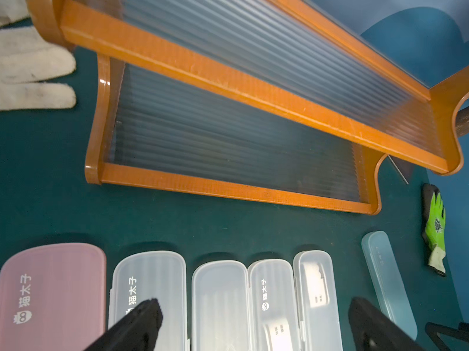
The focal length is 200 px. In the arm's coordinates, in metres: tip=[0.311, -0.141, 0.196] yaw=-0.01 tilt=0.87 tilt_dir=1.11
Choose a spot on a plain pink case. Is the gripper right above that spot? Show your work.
Plain pink case: pixel (58, 273)
Where the gripper would land: (188, 272)
Error right in the image ≈ -0.122 m
Error up in the image ≈ 0.005 m
Image right, in the arm's axes = (cos(yaw), sin(yaw)) = (cos(-0.01), sin(-0.01)) = (1.000, -0.010)
Image up, in the arm's axes = (-sin(yaw), cos(yaw)) = (0.010, 1.000)
Move = error right × image right + error up × image up = -0.122 × (1.000, -0.010) + 0.005 × (0.010, 1.000) = (-0.122, 0.006) m
Target = tip + move = (0.311, -0.141) + (-0.122, 0.006) = (0.189, -0.135) m
Length of the move = √((-0.122)² + 0.006²) = 0.122 m
Lined up (within 0.02 m)? 0.122 ≥ 0.02, so no
